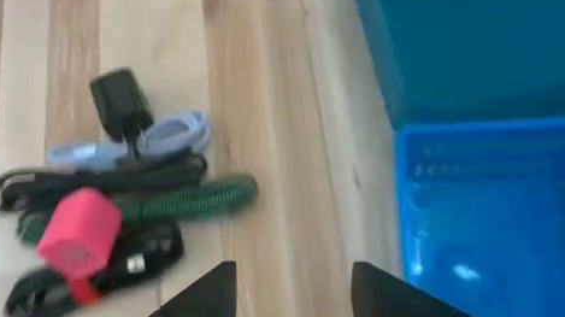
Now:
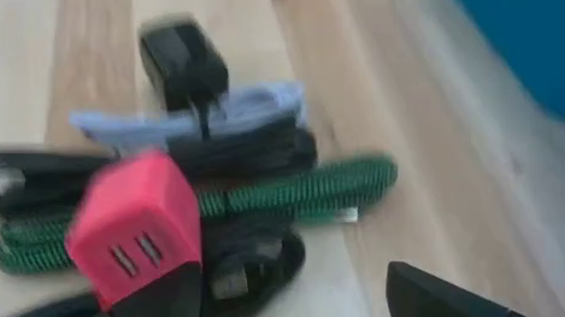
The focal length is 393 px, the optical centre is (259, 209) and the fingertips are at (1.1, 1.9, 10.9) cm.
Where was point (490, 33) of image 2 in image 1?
[372, 55]
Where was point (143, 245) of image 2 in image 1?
[74, 252]
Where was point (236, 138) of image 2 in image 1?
[152, 163]
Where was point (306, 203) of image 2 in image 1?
[191, 211]
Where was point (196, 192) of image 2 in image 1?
[122, 205]
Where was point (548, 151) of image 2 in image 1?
[386, 167]
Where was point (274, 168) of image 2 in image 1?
[174, 183]
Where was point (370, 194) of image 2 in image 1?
[236, 205]
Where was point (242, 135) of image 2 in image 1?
[156, 161]
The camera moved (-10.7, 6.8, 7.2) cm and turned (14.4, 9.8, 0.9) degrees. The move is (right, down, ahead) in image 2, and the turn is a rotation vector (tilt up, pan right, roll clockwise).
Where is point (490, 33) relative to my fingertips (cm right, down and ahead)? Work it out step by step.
Match in image 1: (372, 55)
Lens distortion: small
Corrected for the turn = (372, 55) rotated by (-14.4, -9.8, -0.9) degrees = (296, 163)
Disparity in x = 296 - 490 = -194 px
Pixels from centre = 296 - 259 = 37 px
Depth = (focal length × move right - pixels from centre × move ahead) / disparity = (393 × (-10.7) - 37 × 7.2) / (-194) = (-4205.1 - 266.4) / (-194) = -4471.5 / (-194) = 23.0 cm
Right of the camera ≈ 13.7 cm
Down from the camera ≈ -10.5 cm
Offset = (right, down, depth) - fingertips = (13.7, -10.5, 23.0) - (1.1, 1.9, 10.9) = (12.6, -12.4, 12.1) cm
Is that point where the fingertips would close? no
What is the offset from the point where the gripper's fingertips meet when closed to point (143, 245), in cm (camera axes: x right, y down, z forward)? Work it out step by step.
Match in image 1: (74, 252)
Lens distortion: small
Corrected for the turn = (74, 252) rotated by (-14.4, -9.8, -0.9) degrees = (-32, 372)
Disparity in x = -32 - 143 = -175 px
Pixels from centre = -32 - 259 = -291 px
Depth = (focal length × move right - pixels from centre × move ahead) / disparity = (393 × (-10.7) - (-291) × 7.2) / (-175) = (-4205.1 - (-2095.2)) / (-175) = -2109.9 / (-175) = 12.1 cm
Right of the camera = (x - centre x) × depth / focal length = (143 - 259) × 12.1 / 393 = -3.6 cm
Down from the camera = (y - centre y) × depth / focal length = (245 - 209) × 12.1 / 393 = 1.1 cm
Offset = (right, down, depth) - fingertips = (-3.6, 1.1, 12.1) - (1.1, 1.9, 10.9) = (-4.7, -0.8, 1.2) cm
Is that point where the fingertips would close? maybe
